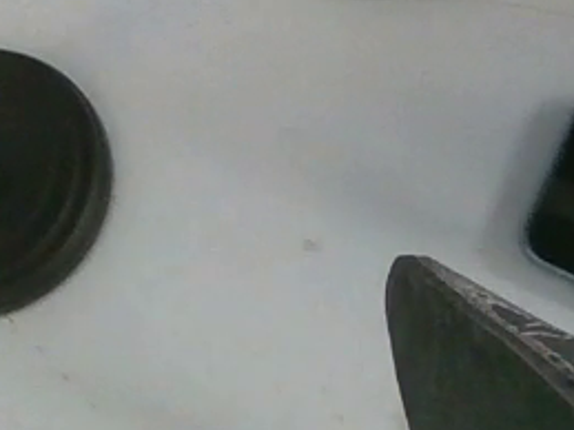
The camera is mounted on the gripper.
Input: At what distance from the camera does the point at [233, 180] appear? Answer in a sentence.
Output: I'd say 380 millimeters.
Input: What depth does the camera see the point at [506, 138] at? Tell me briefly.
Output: Roughly 384 millimeters from the viewpoint.
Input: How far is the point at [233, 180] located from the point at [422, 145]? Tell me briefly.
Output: approx 74 millimeters
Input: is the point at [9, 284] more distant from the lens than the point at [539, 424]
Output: yes
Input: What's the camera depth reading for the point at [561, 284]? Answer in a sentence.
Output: I'd estimate 369 millimeters.
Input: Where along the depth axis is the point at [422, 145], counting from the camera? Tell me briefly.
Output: Somewhere near 384 millimeters.
